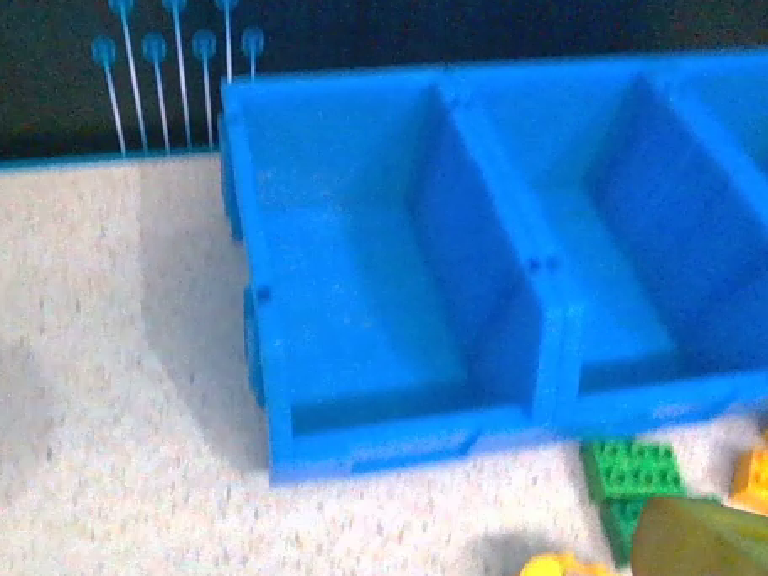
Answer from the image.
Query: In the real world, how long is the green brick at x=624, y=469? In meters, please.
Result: 0.052 m
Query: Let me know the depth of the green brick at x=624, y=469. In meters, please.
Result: 0.375 m
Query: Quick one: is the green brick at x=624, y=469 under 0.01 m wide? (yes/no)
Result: no
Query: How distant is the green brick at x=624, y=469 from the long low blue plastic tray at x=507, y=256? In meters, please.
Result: 0.143 m
